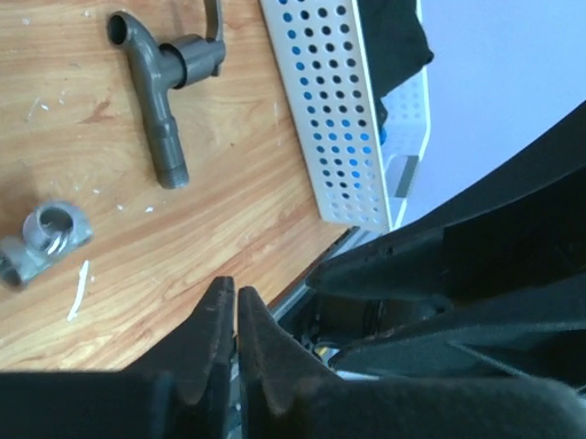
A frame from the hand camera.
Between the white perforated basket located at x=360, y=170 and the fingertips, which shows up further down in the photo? In the photo, the fingertips appear further down.
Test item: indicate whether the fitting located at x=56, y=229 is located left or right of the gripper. left
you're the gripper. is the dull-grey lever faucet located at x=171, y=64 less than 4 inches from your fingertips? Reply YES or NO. NO
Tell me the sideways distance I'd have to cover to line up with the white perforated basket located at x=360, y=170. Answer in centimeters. It comes to 11.8 centimeters to the right.
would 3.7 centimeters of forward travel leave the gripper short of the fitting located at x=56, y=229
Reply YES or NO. YES
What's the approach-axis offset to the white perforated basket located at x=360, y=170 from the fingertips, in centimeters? About 27.7 centimeters.
